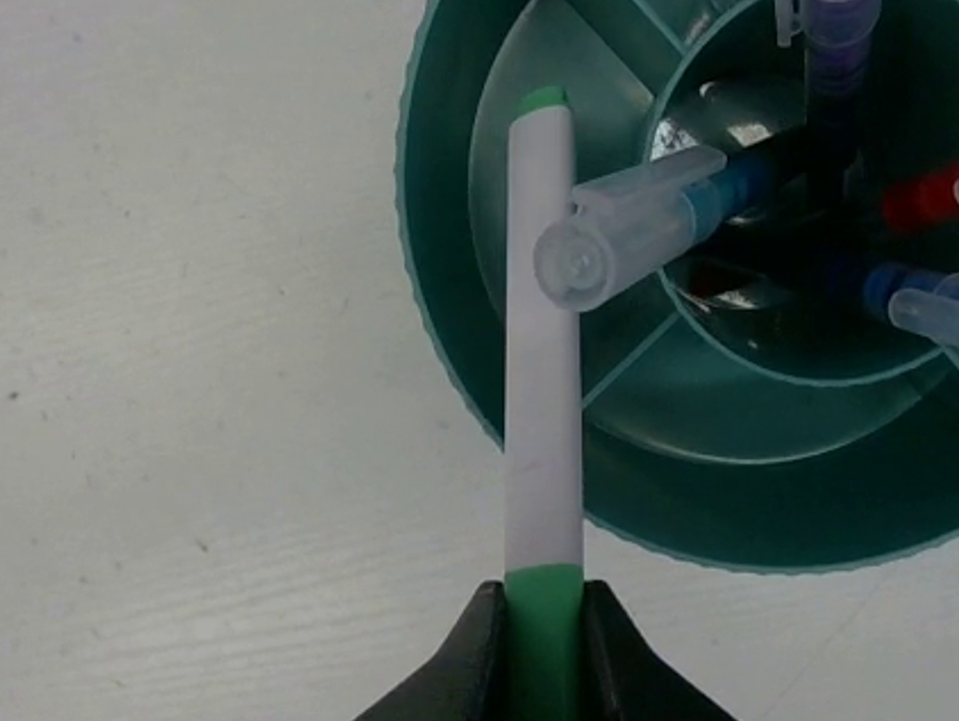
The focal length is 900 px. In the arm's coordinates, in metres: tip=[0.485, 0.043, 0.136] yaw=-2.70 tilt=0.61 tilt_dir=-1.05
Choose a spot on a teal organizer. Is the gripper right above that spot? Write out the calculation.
Teal organizer: at (814, 528)
Going straight down, the gripper lands at: (548, 576)
Offset right in the image ≈ 0.056 m
Offset up in the image ≈ -0.009 m, after correcting for the viewing angle (in raw pixels, the point is above the landing spot)
Image right, in the arm's axes = (cos(yaw), sin(yaw)) = (cos(-2.70), sin(-2.70)) = (-0.904, -0.427)
Image up, in the arm's axes = (-sin(yaw), cos(yaw)) = (0.427, -0.904)
Move = offset right * image right + offset up * image up = 0.056 * (-0.904, -0.427) + (-0.009) * (0.427, -0.904) = (-0.054, -0.016) m
New position = tip + move = (0.485, 0.043) + (-0.054, -0.016) = (0.431, 0.027) m
Length of the move = sqrt((-0.054)^2 + (-0.016)^2) = 0.056 m
Lined up (within 0.02 m)? 0.056 >= 0.02, so no
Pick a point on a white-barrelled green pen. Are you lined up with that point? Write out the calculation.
White-barrelled green pen: at (539, 365)
Going straight down, the gripper lands at: (548, 576)
Offset right in the image ≈ -0.001 m
Offset up in the image ≈ 0.035 m
Image right, in the arm's axes = (cos(yaw), sin(yaw)) = (cos(-2.70), sin(-2.70)) = (-0.904, -0.427)
Image up, in the arm's axes = (-sin(yaw), cos(yaw)) = (0.427, -0.904)
Move = offset right * image right + offset up * image up = -0.001 * (-0.904, -0.427) + 0.035 * (0.427, -0.904) = (0.016, -0.031) m
New position = tip + move = (0.485, 0.043) + (0.016, -0.031) = (0.501, 0.012) m
Length of the move = sqrt(0.016^2 + (-0.031)^2) = 0.035 m
Lined up (within 0.02 m)? 0.035 >= 0.02, so no
